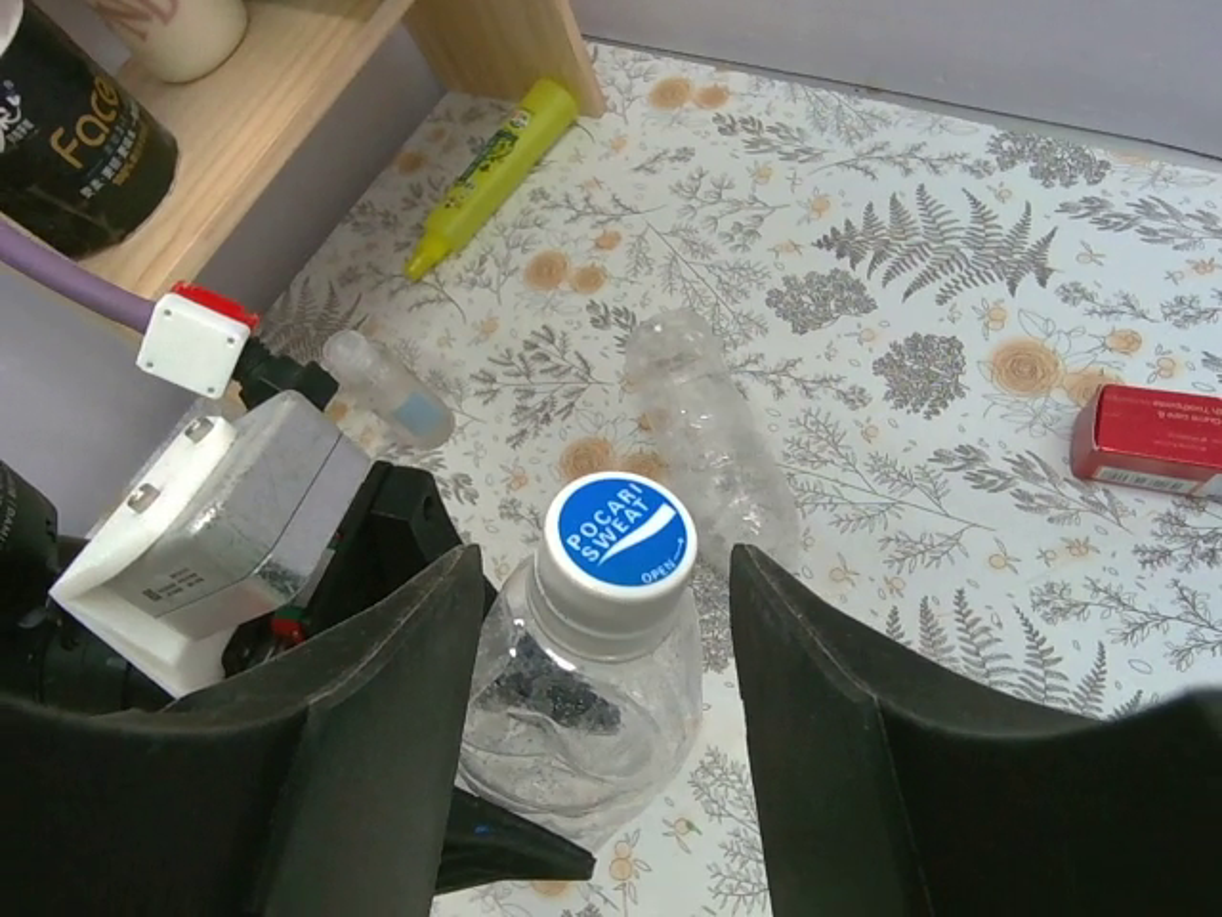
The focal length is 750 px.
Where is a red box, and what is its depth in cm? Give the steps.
Location: (1138, 438)
Edge pixels: (1144, 486), (1156, 391)
Apparent size = sqrt((1156 - 1144)**2 + (486 - 391)**2) = 96 px
True size ~ 5.2 cm
Distance from the camera = focal length * true size / apparent size = 750 * 5.2 / 96 = 40.6 cm
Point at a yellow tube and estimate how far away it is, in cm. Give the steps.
Location: (545, 113)
Edge pixels: (409, 276), (565, 90)
Apparent size = sqrt((565 - 409)**2 + (276 - 90)**2) = 243 px
True size ~ 21.2 cm
Distance from the camera = focal length * true size / apparent size = 750 * 21.2 / 243 = 65.4 cm
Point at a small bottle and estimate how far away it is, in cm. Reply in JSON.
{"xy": [583, 715], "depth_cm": 17.4}
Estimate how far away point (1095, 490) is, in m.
0.422
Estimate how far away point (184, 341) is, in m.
0.158
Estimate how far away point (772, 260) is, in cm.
55.2
